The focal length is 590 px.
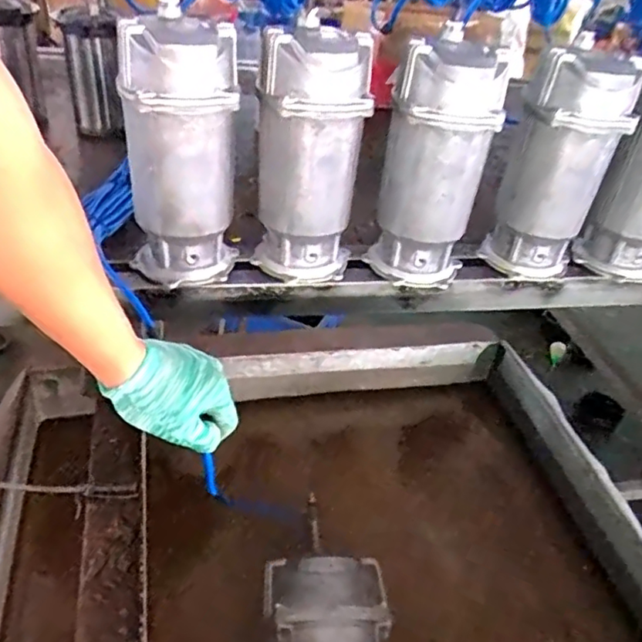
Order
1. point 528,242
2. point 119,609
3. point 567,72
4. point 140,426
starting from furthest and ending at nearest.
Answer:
point 528,242, point 567,72, point 140,426, point 119,609

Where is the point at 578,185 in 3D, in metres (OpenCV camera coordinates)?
(0.338, -0.178, 0.778)

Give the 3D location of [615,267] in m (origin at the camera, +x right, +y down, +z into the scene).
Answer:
(0.450, -0.082, 0.905)

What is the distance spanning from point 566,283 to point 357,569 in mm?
547

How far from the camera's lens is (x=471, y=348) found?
749 mm

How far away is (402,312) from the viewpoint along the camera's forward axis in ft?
2.700

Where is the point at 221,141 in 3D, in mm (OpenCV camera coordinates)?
(-118, -213, 702)

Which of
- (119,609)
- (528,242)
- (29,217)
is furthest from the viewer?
(528,242)

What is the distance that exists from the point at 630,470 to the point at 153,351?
136.0 cm

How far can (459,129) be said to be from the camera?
692mm

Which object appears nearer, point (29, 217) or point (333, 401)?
point (29, 217)

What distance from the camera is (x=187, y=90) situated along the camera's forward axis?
0.625 m

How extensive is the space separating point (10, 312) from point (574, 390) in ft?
5.534

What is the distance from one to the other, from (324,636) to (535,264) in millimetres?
578

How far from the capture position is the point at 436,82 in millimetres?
671

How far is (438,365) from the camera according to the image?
2.434 ft

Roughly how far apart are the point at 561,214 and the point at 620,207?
8.2 cm

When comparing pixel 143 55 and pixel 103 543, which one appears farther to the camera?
pixel 143 55

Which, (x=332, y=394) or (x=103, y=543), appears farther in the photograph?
(x=332, y=394)

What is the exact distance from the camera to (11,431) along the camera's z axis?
56.7 centimetres

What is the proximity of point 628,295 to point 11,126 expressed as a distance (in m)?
0.875

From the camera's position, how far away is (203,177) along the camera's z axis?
69.6 cm

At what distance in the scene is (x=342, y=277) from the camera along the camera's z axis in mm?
804
